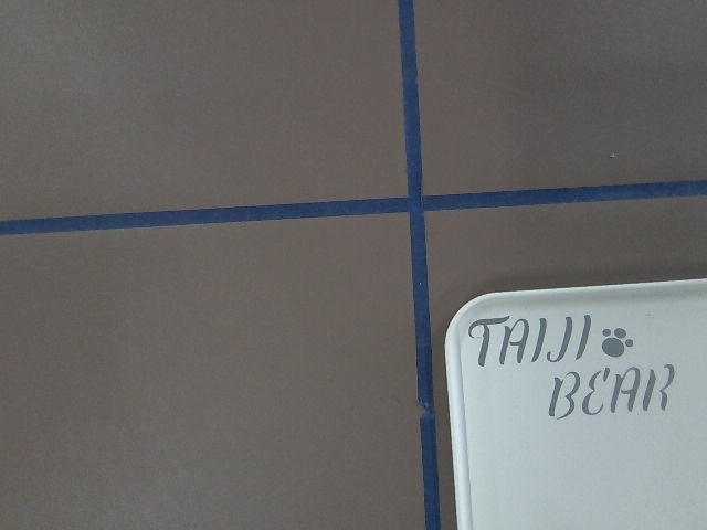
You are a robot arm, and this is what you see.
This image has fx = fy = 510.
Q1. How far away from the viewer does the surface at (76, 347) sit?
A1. Maybe 0.348 m.

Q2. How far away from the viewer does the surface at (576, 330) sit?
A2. Maybe 0.330 m.

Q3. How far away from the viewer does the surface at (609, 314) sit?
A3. Maybe 0.329 m.

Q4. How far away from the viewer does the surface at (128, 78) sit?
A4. Maybe 0.344 m.

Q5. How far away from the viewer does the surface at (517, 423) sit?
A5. Maybe 0.332 m.

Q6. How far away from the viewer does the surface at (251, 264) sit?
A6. Maybe 0.342 m.

